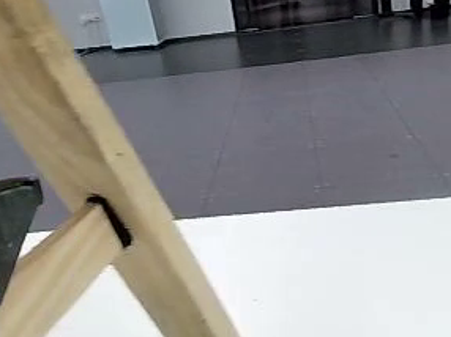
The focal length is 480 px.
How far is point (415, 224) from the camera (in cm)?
36.1
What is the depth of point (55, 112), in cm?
18.8
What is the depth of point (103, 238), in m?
0.204
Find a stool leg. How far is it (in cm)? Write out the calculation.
Location: (71, 183)
Endpoints: (57, 192), (129, 141)
Span in pixels = √((129 − 57)² + (192 − 141)²) = 88 px
Physical span ≈ 4.0 cm
Depth = focal length × physical span / span in pixels = 480 × 4.0 / 88 = 21.8 cm
